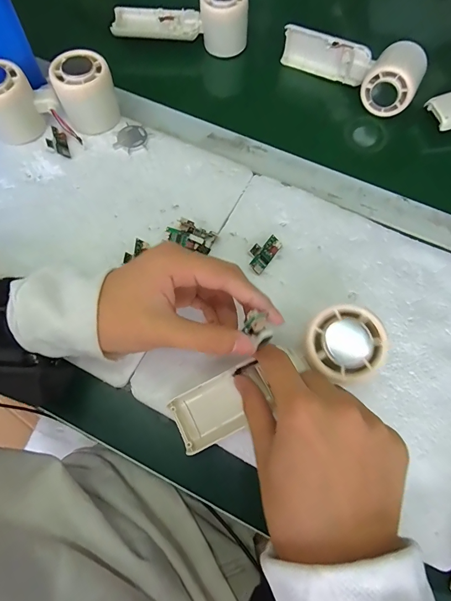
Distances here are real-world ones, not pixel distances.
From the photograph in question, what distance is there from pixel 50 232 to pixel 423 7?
0.777 m

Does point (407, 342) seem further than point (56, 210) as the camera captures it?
No

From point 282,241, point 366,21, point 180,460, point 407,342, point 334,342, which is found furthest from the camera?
point 366,21

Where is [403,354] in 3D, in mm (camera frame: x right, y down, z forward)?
(151, 46, 295)

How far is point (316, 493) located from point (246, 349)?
93 mm

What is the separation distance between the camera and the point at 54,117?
0.358 m

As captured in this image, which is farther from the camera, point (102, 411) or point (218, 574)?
point (102, 411)

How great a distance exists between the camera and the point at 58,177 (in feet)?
1.170

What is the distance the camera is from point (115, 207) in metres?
0.342

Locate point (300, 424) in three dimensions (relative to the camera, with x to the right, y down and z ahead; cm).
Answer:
(4.0, 6.6, 18.5)

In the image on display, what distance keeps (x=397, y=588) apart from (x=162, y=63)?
1.862 ft

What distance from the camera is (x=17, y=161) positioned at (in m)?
0.360

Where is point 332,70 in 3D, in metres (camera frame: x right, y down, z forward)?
(0.130, -0.278, 0.420)

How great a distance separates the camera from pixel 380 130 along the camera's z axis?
0.430m

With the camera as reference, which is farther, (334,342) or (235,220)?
(235,220)

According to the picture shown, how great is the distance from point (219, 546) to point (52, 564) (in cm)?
15.9

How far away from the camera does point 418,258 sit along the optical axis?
1.078ft

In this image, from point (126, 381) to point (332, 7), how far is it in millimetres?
787

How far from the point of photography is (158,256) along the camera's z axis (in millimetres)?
231

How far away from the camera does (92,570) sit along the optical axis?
0.268 m

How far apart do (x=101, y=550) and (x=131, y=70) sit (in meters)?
0.546

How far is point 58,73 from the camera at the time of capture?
331 mm

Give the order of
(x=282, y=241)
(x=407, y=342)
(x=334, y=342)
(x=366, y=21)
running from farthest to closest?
(x=366, y=21)
(x=282, y=241)
(x=407, y=342)
(x=334, y=342)
